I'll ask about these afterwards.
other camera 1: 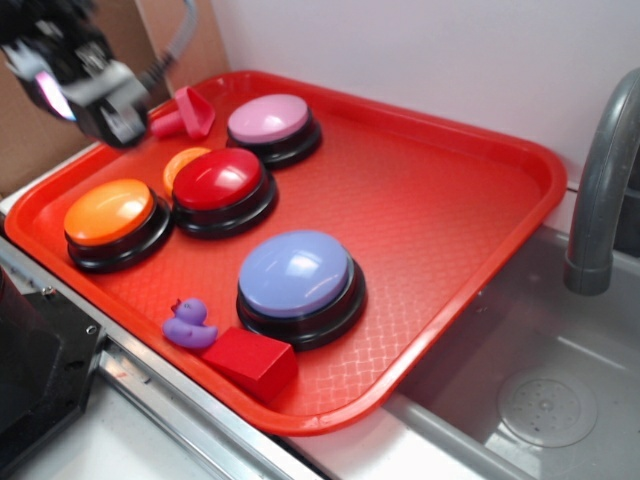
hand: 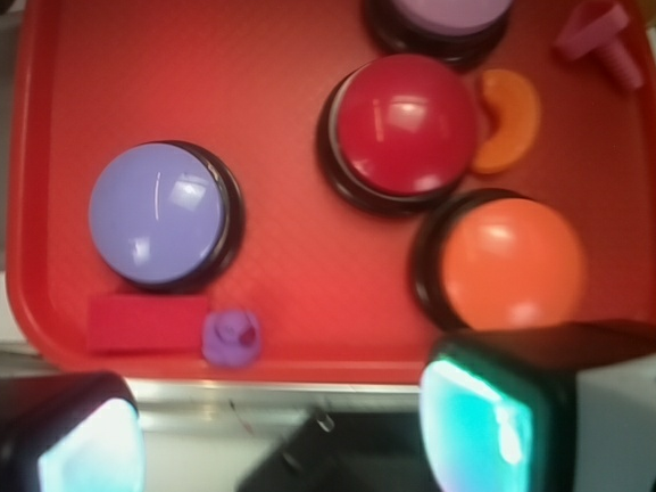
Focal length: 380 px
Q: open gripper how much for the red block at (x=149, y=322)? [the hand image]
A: approx. 0.030 m
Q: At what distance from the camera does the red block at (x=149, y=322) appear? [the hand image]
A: approx. 0.194 m
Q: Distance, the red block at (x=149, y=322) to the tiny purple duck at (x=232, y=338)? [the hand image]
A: approx. 0.046 m
